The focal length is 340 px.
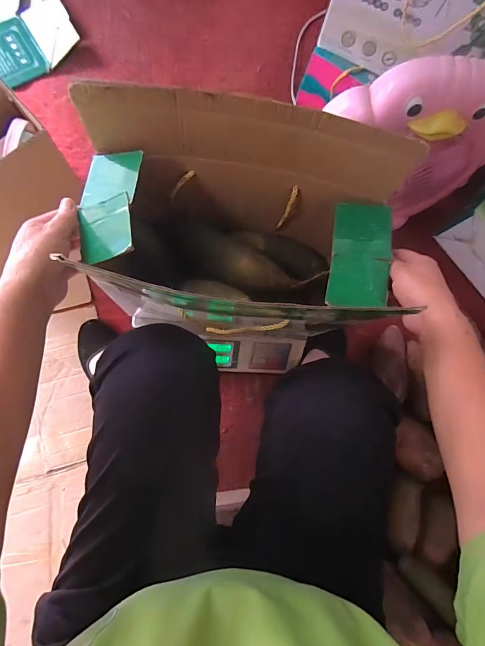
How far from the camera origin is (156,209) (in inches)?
21.27

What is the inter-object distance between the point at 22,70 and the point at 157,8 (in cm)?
35.4

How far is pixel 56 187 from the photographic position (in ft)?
1.97

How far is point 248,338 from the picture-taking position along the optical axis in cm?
67.5

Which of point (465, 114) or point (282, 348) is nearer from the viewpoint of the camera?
point (465, 114)

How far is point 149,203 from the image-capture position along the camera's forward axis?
1.739 feet

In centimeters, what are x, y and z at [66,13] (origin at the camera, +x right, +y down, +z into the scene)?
(-39.3, -68.8, 78.4)

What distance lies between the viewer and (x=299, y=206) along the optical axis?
48.5 centimetres

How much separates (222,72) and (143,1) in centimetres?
24.6

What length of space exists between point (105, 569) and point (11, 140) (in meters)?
0.62

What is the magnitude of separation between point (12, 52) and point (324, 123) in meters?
0.84

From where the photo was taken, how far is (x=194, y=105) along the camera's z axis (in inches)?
13.10

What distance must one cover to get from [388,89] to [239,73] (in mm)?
512

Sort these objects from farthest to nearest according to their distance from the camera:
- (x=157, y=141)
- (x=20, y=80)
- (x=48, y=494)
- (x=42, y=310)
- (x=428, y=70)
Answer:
(x=20, y=80), (x=48, y=494), (x=428, y=70), (x=157, y=141), (x=42, y=310)

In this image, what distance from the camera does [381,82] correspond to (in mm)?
504

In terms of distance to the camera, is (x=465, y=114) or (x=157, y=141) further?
(x=465, y=114)

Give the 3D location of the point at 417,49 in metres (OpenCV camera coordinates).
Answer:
(0.316, -0.493, 0.638)

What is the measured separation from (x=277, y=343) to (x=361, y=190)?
33.9cm

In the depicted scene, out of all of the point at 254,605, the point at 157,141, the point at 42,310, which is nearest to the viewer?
the point at 254,605

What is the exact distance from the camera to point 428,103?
1.601 ft

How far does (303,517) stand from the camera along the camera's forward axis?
34.2 centimetres

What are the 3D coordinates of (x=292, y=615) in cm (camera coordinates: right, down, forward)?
(3.7, 21.5, 24.5)
